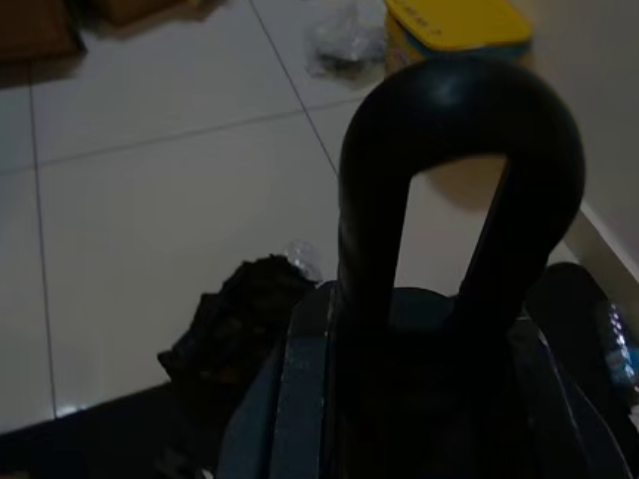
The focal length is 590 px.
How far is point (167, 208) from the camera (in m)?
0.985
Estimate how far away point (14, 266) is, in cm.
90.4
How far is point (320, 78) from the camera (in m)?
1.228
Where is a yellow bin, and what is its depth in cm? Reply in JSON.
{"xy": [440, 16], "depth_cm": 92.8}
